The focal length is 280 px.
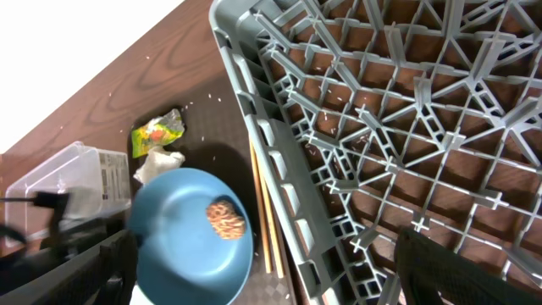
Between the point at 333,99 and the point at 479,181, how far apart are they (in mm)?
177

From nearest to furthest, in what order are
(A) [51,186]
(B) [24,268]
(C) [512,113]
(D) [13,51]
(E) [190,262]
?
(C) [512,113]
(B) [24,268]
(E) [190,262]
(D) [13,51]
(A) [51,186]

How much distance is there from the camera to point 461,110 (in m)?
0.27

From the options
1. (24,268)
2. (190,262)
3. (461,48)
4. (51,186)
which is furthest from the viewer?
(51,186)

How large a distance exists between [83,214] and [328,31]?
46.5 centimetres

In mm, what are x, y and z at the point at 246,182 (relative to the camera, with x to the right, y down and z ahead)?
(-33, 46, 406)

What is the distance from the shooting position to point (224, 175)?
0.43 m

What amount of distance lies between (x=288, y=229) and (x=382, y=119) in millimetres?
162

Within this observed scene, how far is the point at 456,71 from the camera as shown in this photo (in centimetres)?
27.4

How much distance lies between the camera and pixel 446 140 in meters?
0.27

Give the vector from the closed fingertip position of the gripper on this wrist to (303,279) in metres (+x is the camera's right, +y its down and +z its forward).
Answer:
(0.032, 0.081, 0.153)

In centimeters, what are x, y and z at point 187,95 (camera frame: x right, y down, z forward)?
(-14.3, -9.9, 48.7)

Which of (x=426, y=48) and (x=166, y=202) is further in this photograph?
(x=166, y=202)

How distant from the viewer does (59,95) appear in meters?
0.70

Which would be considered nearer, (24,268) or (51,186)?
(24,268)

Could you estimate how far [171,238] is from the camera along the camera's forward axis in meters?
0.43

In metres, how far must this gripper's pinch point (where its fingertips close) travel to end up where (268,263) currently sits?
0.30

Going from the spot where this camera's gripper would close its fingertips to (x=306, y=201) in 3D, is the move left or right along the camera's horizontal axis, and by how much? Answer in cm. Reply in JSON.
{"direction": "right", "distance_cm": 4.3}

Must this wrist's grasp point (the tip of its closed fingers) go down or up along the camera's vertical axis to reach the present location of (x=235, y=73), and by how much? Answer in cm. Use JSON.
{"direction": "up", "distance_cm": 12.4}

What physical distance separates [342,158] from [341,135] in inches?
1.11

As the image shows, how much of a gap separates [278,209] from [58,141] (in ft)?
2.38

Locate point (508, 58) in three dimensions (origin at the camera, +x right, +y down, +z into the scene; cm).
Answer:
(22.4, -8.7, 25.4)

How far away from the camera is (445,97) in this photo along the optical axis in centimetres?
28.2

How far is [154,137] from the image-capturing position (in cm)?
47.4

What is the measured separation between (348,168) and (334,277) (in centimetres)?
12.2

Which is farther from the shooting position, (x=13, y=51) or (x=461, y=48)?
(x=13, y=51)

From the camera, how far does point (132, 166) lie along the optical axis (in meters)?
0.54
